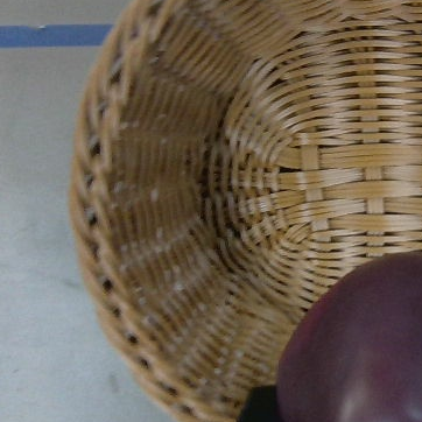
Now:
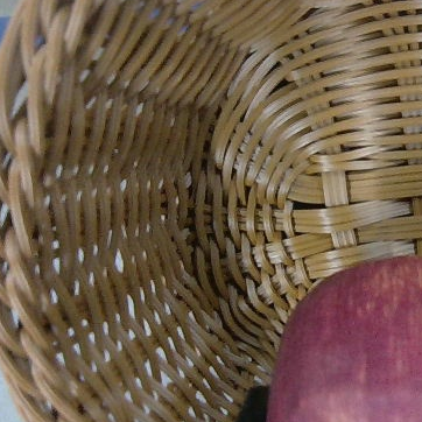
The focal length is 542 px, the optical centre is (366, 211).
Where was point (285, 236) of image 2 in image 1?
[271, 191]
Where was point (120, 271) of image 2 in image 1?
[156, 201]
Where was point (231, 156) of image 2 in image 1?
[237, 131]
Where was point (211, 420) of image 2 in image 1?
[209, 321]
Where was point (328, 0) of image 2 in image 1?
[313, 26]
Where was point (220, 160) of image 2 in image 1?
[229, 134]
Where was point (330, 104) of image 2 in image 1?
[310, 97]
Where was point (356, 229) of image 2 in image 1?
[323, 188]
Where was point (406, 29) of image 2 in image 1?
[365, 49]
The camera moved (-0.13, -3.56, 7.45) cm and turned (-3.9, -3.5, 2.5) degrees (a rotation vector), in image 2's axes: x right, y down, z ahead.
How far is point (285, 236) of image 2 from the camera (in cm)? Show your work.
Same point in image 1: (271, 191)
Lens distortion: small
Without the rotation = (271, 191) rotated by (3.9, 3.5, -2.5) degrees = (303, 158)
Parallax in y = 158 - 236 = -78 px
Pixels from centre = 158 - 211 = -53 px
Depth = (focal length * move down - pixels from centre * move ahead) / parallax = (542 * (-3.56) - (-53) * 7.45) / (-78) = (-1929.52 - (-394.85)) / (-78) = -1534.67 / (-78) = 19.7 cm
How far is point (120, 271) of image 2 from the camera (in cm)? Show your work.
Same point in image 1: (156, 201)
Lens distortion: small
Without the rotation = (156, 201) rotated by (3.9, 3.5, -2.5) degrees = (192, 173)
Parallax in y = 173 - 271 = -98 px
Pixels from centre = 173 - 211 = -38 px
Depth = (focal length * move down - pixels from centre * move ahead) / parallax = (542 * (-3.56) - (-38) * 7.45) / (-98) = (-1929.52 - (-283.1)) / (-98) = -1646.42 / (-98) = 16.8 cm
